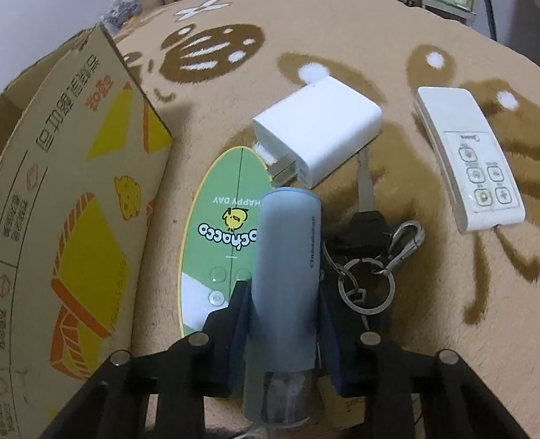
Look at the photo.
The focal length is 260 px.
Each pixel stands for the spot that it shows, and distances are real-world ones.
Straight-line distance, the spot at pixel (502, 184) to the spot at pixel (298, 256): 130 mm.
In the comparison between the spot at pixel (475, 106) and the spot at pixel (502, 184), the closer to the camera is the spot at pixel (502, 184).
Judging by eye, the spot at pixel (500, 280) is 102 mm from the camera.
